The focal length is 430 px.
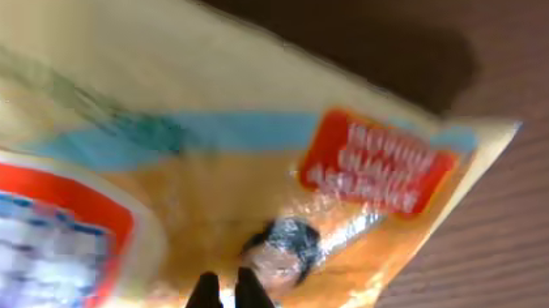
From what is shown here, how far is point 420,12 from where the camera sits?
0.11m

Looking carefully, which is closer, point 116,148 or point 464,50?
point 116,148

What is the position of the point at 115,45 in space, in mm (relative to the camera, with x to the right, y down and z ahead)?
(-32, -22, 83)

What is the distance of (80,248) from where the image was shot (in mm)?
89

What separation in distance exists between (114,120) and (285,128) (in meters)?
0.04

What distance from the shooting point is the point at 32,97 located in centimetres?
8.0

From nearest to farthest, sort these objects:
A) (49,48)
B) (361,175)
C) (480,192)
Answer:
(49,48) < (361,175) < (480,192)

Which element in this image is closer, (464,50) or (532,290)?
(464,50)

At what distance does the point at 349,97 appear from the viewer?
9.9 centimetres

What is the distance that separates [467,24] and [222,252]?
85 mm

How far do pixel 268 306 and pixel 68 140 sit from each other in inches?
2.05

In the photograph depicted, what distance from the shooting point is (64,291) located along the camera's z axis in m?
0.09

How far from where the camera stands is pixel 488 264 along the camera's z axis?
5.49 inches

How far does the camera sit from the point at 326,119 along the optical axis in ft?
0.32

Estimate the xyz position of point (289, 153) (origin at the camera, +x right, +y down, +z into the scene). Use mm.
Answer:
(3, 0, 97)

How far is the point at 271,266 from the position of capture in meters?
0.10

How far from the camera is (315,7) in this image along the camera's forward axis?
0.11 metres

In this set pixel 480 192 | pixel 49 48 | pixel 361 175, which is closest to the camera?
pixel 49 48

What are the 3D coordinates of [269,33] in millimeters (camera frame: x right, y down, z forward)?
(-1, -30, 107)

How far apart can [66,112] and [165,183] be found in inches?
1.02

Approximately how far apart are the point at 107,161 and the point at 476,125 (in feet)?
0.32
